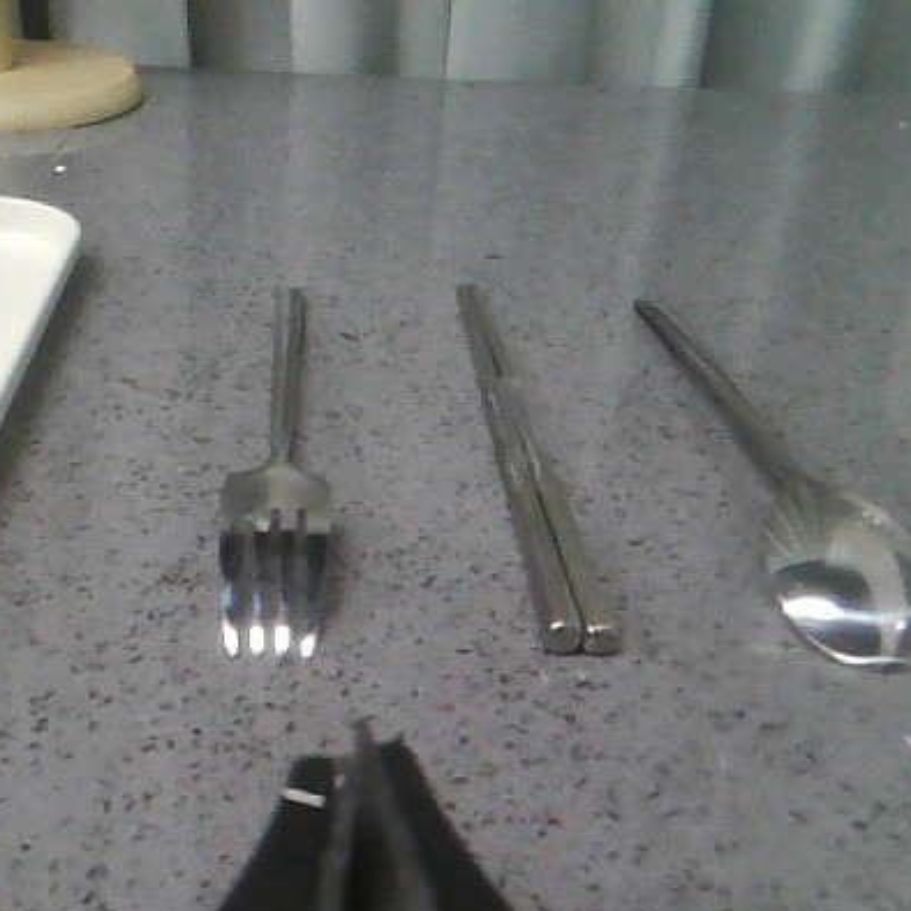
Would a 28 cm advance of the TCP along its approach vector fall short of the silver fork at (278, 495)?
No.

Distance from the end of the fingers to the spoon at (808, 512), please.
~18.9 cm.

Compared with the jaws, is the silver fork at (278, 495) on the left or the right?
Left.

